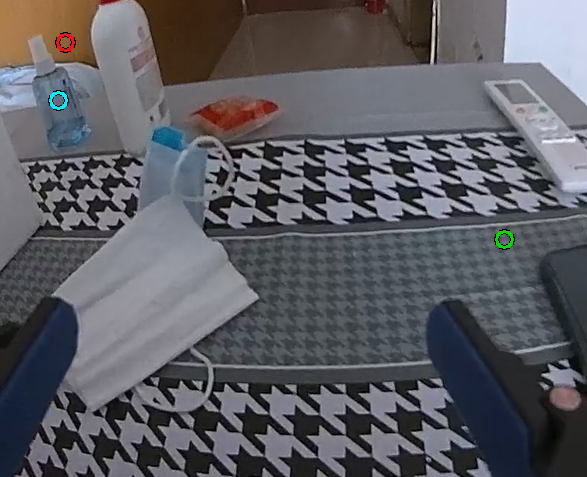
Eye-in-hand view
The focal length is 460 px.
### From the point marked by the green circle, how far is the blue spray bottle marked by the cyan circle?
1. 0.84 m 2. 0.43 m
2

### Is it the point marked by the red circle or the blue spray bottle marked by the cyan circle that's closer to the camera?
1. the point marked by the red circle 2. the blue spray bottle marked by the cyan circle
2

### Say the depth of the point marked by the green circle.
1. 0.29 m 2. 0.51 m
1

